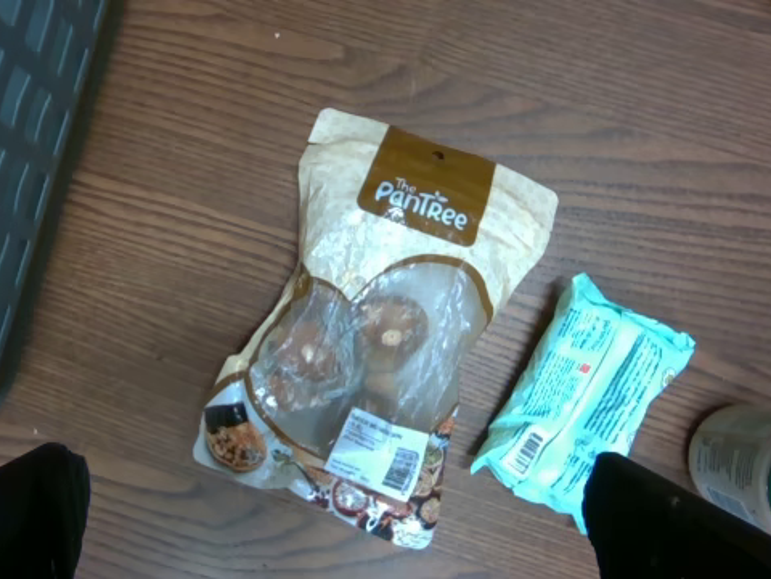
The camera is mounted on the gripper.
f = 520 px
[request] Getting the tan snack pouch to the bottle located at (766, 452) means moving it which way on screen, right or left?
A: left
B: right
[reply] B
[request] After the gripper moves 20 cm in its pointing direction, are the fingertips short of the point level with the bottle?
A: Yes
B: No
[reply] B
